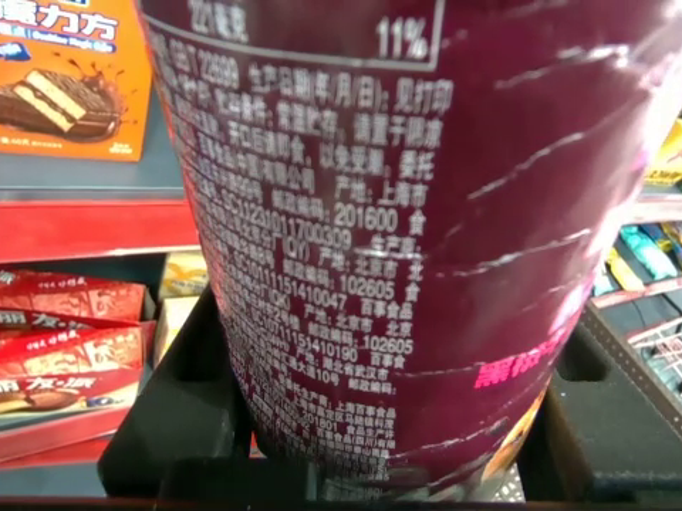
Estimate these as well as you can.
what depth is the point at <515, 256> at
about 2.0 inches
Quick one: depth of the point at <466, 134>?
about 1.6 inches
How big is the depth gap between the point at <623, 290> and the point at <110, 359>?
about 24.9 inches
